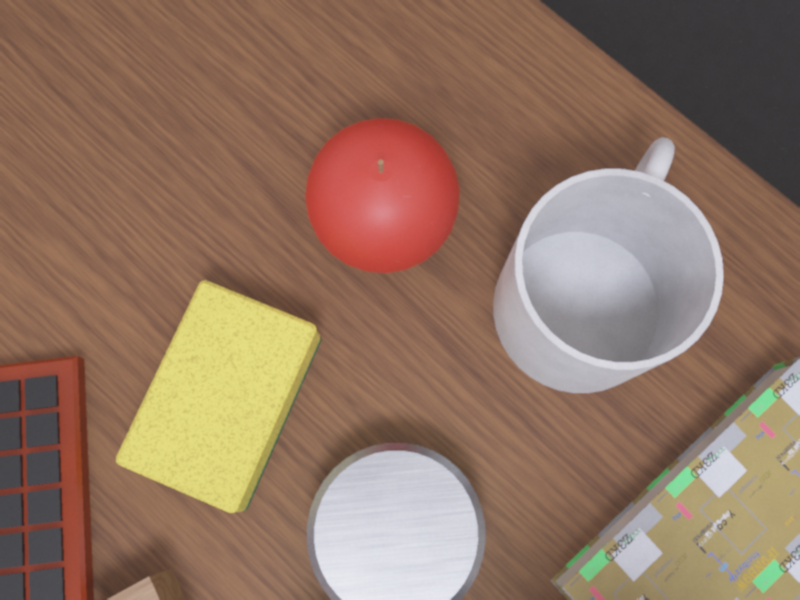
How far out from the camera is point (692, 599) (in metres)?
0.389

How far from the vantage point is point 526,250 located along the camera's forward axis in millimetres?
456

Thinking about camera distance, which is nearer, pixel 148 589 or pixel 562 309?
pixel 148 589

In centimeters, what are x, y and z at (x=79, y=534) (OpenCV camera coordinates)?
(-15.8, 11.6, 41.4)

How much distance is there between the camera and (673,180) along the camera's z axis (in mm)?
470

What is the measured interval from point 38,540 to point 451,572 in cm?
20.2

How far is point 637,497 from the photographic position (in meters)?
0.430

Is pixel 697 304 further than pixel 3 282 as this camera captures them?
No

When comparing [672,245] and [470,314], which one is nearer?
[672,245]

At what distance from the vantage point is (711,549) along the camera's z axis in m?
0.394

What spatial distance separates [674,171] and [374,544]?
0.860 ft

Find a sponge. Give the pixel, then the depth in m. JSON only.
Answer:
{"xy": [220, 398], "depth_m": 0.410}

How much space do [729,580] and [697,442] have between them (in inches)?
2.86

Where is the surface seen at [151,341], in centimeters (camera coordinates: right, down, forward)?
(-13.3, 2.2, 45.0)

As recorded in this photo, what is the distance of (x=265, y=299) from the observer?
455 mm

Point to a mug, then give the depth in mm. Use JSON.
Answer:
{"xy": [608, 278], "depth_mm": 453}

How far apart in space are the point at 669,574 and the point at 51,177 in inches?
15.17

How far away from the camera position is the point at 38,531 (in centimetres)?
41.1

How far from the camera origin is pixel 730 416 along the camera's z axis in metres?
0.433
